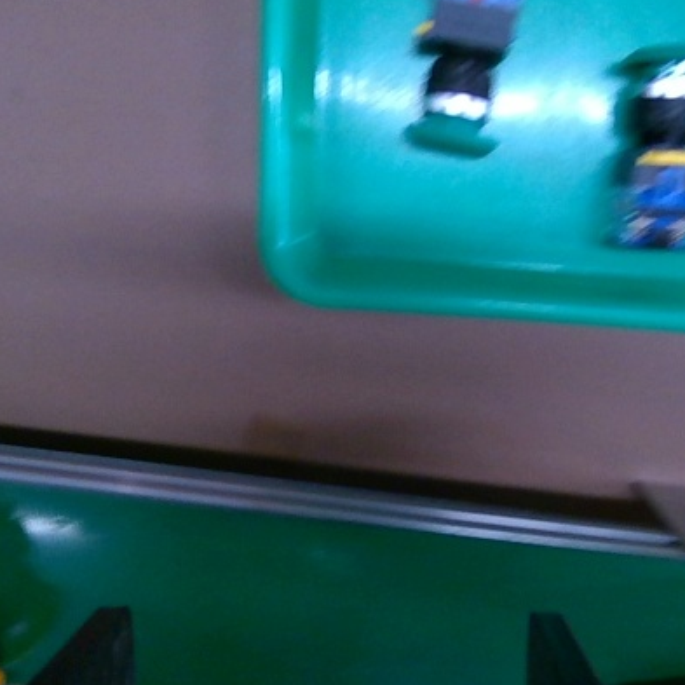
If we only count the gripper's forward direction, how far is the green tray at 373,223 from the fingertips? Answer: Approx. 0.160 metres.
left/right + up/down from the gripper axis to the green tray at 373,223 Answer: Right by 0.009 metres and up by 0.116 metres.
